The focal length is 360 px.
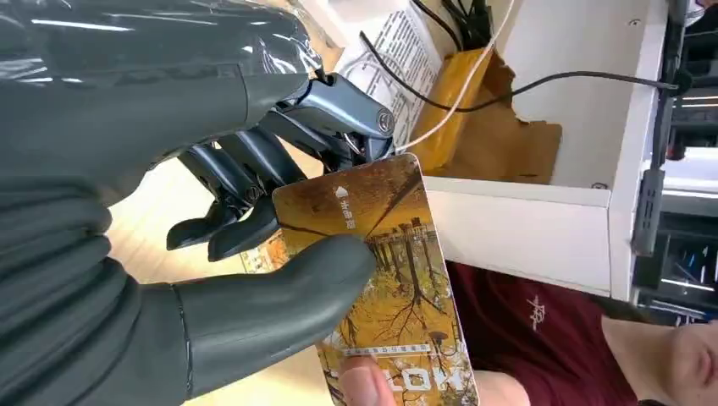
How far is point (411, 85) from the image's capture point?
47.3 centimetres

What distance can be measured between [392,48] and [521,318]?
50.1cm

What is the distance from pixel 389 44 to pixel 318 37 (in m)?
0.121

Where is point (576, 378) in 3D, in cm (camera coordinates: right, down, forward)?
(33.2, 27.3, 56.3)

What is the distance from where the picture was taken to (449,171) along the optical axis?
1.419 feet

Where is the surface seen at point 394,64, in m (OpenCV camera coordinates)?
(0.036, -0.170, 0.438)

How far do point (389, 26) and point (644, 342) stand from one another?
0.616 meters

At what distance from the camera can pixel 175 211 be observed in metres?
0.253

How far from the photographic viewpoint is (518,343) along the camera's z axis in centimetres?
61.8

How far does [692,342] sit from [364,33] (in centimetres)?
62.2

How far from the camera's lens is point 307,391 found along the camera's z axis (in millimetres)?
377

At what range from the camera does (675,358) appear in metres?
0.526

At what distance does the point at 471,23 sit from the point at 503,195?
0.377 metres

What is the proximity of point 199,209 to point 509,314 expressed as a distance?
576 mm

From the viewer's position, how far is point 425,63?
0.499 metres

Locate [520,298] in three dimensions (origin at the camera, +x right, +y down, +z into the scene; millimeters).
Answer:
(282, 169, 656)

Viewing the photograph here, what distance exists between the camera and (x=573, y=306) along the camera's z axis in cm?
63.1

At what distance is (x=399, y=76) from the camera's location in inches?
17.66
